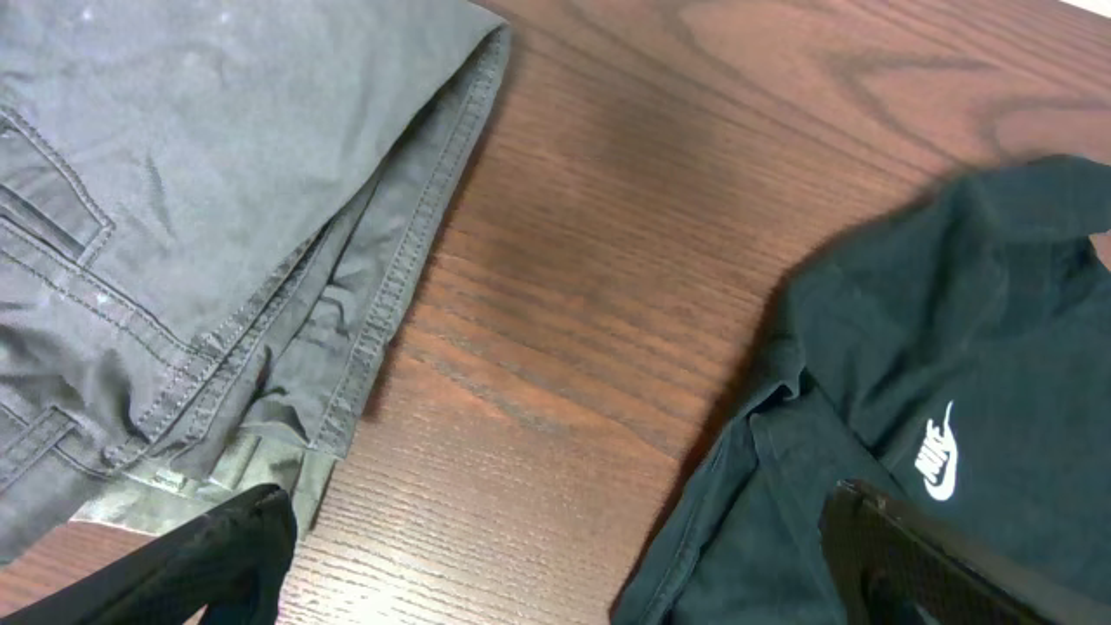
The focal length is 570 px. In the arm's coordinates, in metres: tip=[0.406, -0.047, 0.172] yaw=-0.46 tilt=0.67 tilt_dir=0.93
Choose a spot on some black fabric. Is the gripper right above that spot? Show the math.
Black fabric: at (943, 318)
Where the gripper would land: (505, 458)
Error right in the picture ≈ 0.228 m
Error up in the picture ≈ 0.073 m
Picture right, in the arm's axes = (cos(yaw), sin(yaw)) = (cos(-0.46), sin(-0.46)) = (0.896, -0.444)
Picture up, in the arm's axes = (-sin(yaw), cos(yaw)) = (0.444, 0.896)
Move = error right · picture right + error up · picture up = 0.228 · (0.896, -0.444) + 0.073 · (0.444, 0.896) = (0.237, -0.036) m
Goal = tip + move = (0.406, -0.047) + (0.237, -0.036) = (0.643, -0.083) m
Distance to move = √(0.237² + (-0.036)²) = 0.240 m
Lined up (within 0.02 m)? 0.240 ≥ 0.02, so no
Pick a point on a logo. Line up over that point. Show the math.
Logo: at (934, 462)
Where the gripper would land: (505, 458)
Error right in the picture ≈ 0.220 m
Error up in the picture ≈ -0.002 m
Picture right, in the arm's axes = (cos(yaw), sin(yaw)) = (cos(-0.46), sin(-0.46)) = (0.896, -0.444)
Picture up, in the arm's axes = (-sin(yaw), cos(yaw)) = (0.444, 0.896)
Move = error right · picture right + error up · picture up = 0.220 · (0.896, -0.444) + (-0.002) · (0.444, 0.896) = (0.196, -0.099) m
Goal = tip + move = (0.406, -0.047) + (0.196, -0.099) = (0.602, -0.146) m
Distance to move = √(0.196² + (-0.099)²) = 0.220 m
Lined up already (within 0.02 m)? 0.220 ≥ 0.02, so no
